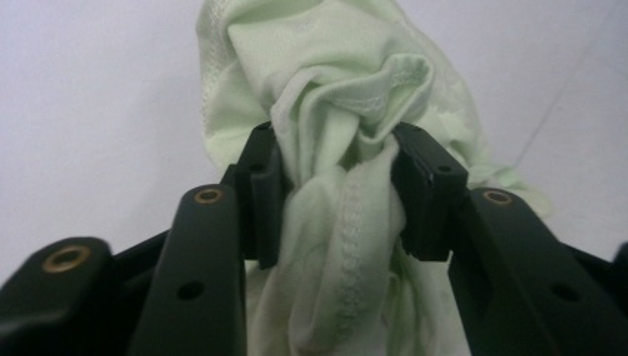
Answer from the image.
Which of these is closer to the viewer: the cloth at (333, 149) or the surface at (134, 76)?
The cloth at (333, 149)
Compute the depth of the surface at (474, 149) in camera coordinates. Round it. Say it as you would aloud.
Thirteen centimetres
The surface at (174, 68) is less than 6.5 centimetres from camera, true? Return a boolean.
False
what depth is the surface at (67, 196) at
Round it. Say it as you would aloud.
Fourteen centimetres
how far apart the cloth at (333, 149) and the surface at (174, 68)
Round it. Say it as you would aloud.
Ten centimetres
